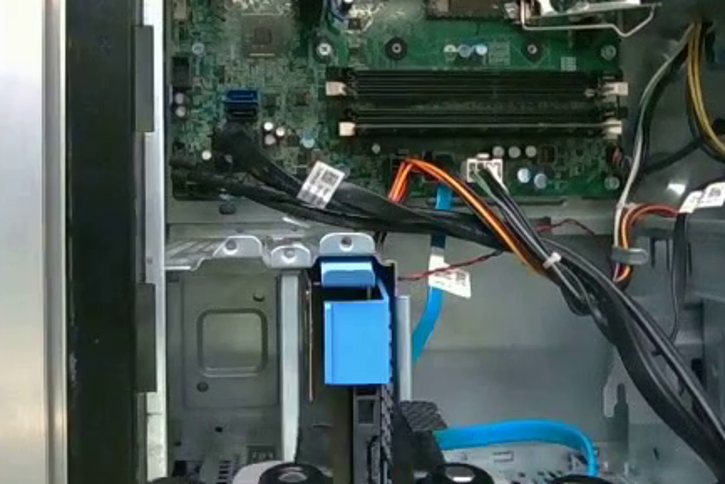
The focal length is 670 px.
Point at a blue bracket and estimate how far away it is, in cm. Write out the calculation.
Position in the image: (357, 327)
Endpoints: (355, 260), (355, 384)
Apparent size = 384 - 260 = 124 px
Actual size ≈ 3.9 cm
Distance from the camera = focal length × actual size / apparent size = 670 × 3.9 / 124 = 21.1 cm
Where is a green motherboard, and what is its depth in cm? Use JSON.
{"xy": [377, 67], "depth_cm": 35.4}
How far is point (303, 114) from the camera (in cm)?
35.0
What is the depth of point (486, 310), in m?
0.373
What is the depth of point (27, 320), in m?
0.357
